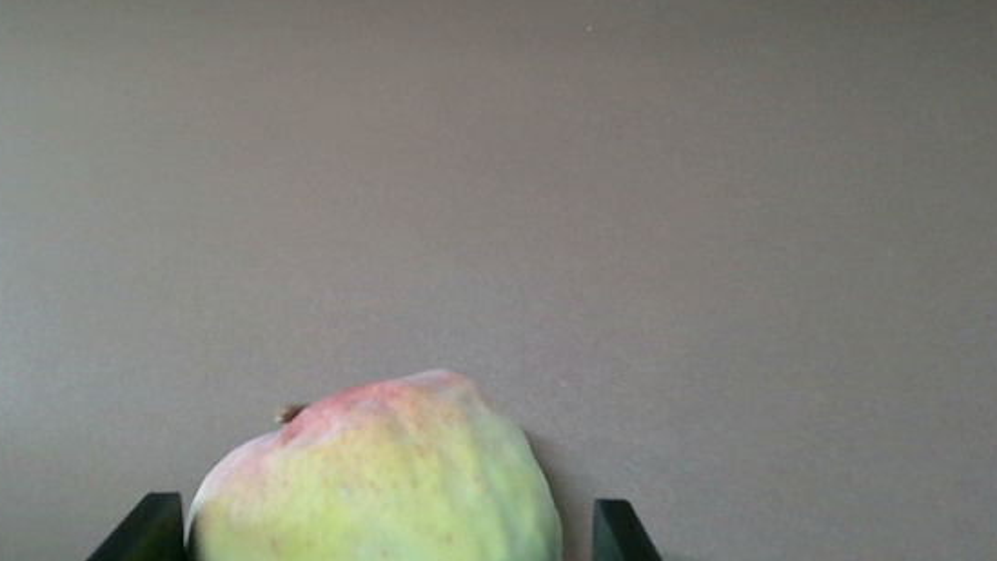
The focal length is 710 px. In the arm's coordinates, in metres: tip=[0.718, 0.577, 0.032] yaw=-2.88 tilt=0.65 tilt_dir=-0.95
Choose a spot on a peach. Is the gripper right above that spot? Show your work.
Peach: pixel (376, 549)
Going straight down, the gripper lands at: (396, 514)
Offset right in the image ≈ 0.008 m (as if seen from straight overhead; perspective puts the point's pixel left of the landing spot)
Offset up in the image ≈ -0.010 m
Image right, in the arm's axes = (cos(yaw), sin(yaw)) = (cos(-2.88), sin(-2.88)) = (-0.966, -0.259)
Image up, in the arm's axes = (-sin(yaw), cos(yaw)) = (0.259, -0.966)
Move = offset right * image right + offset up * image up = 0.008 * (-0.966, -0.259) + (-0.010) * (0.259, -0.966) = (-0.010, 0.008) m
New position = tip + move = (0.718, 0.577) + (-0.010, 0.008) = (0.708, 0.585) m
Distance to move = sqrt((-0.010)^2 + 0.008^2) = 0.013 m
Lined up (within 0.02 m)? 0.013 < 0.02, so yes
